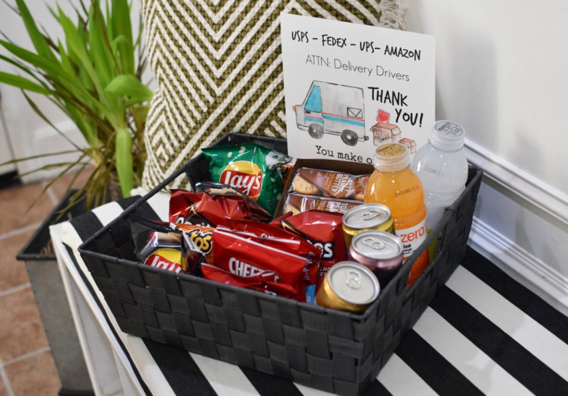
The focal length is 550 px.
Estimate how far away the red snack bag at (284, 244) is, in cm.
73.3
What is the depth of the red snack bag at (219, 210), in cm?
83.9
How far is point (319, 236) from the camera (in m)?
0.753
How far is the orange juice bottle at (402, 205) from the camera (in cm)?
72.2
